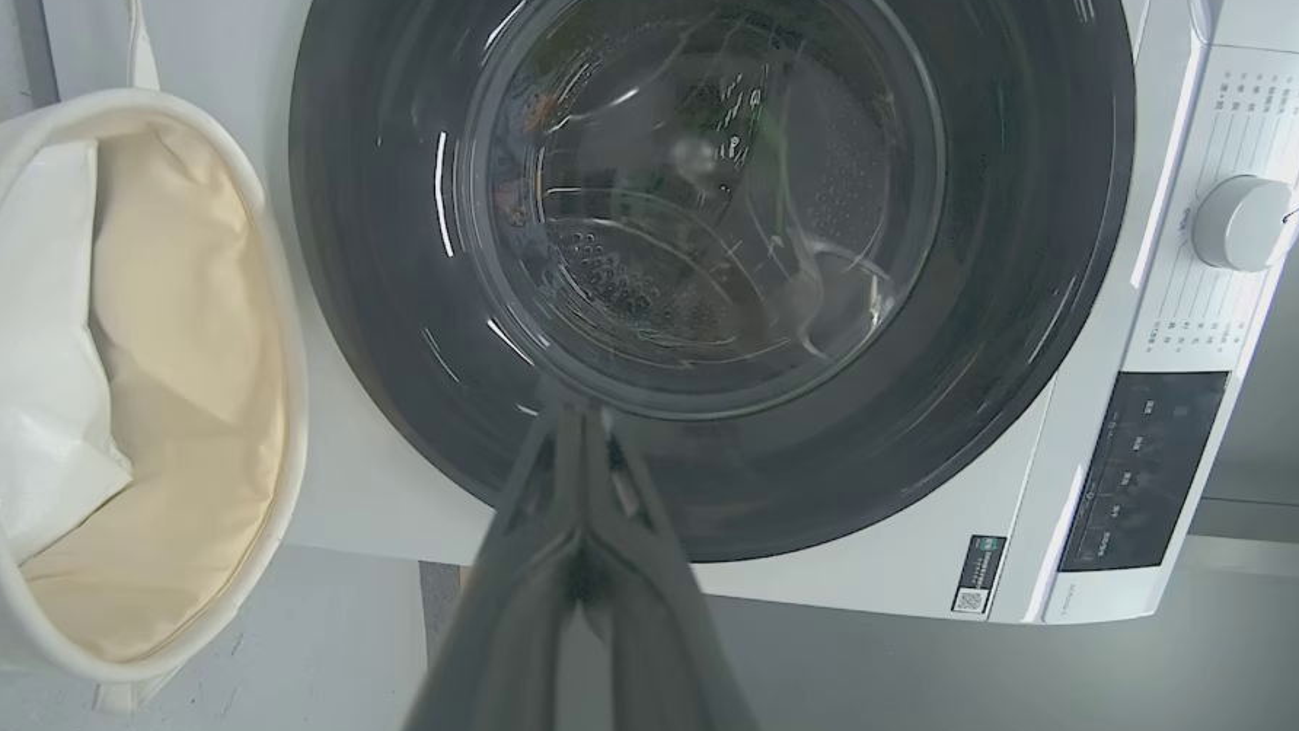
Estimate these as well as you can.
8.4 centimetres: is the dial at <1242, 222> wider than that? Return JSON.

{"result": false}

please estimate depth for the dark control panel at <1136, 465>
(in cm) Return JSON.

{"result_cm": 44.0}

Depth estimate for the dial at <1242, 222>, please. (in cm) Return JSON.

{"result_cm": 36.2}

